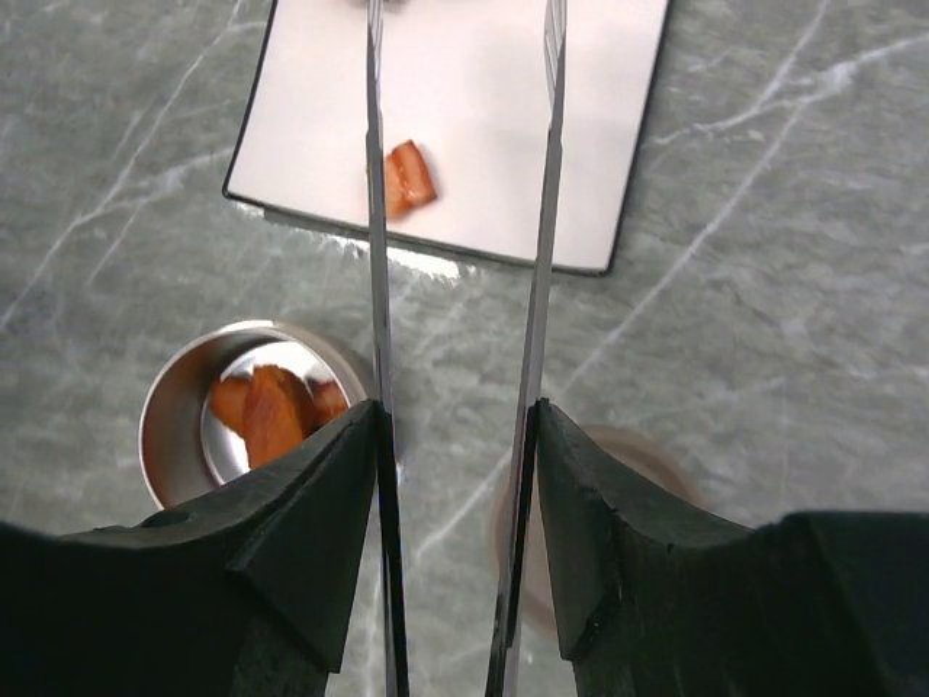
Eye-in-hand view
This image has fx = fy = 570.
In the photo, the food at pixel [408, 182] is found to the left of the gripper.
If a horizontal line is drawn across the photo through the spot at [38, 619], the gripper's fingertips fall above it.
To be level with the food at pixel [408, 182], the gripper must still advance 7 inches.
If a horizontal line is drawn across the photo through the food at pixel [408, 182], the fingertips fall below it.
